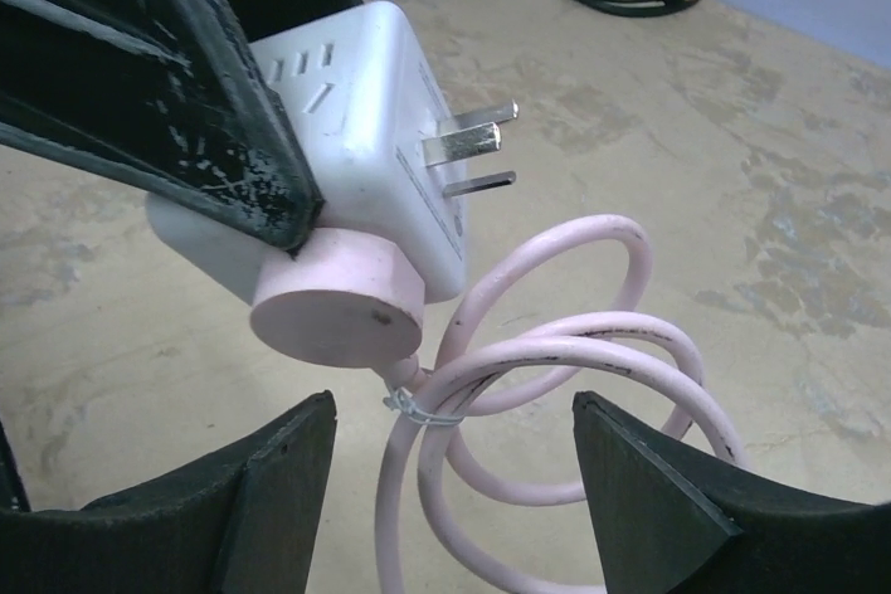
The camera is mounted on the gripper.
Which side would I find the plug near (335, 297) on relative to my fingers, left or right? Tell me briefly.
For the plug near (335, 297), it's left.
